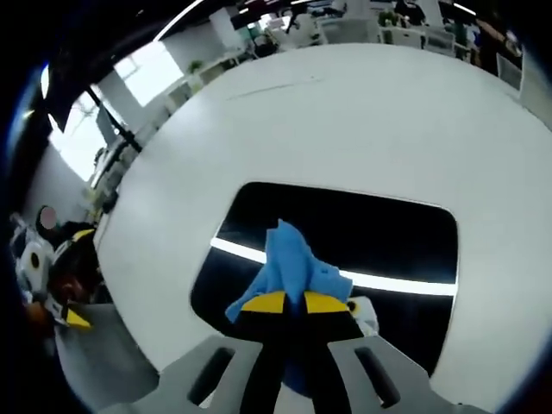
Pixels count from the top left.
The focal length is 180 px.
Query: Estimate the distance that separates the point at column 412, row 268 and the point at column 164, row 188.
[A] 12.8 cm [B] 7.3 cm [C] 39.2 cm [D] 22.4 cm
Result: [C]
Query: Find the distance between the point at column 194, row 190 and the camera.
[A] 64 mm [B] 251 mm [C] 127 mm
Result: [B]
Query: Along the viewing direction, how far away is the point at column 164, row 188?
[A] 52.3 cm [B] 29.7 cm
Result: [B]
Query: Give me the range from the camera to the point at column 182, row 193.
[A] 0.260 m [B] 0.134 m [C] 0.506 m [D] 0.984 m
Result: [A]
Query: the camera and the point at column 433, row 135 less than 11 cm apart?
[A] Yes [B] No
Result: [B]
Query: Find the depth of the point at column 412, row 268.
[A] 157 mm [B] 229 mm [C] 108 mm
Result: [C]
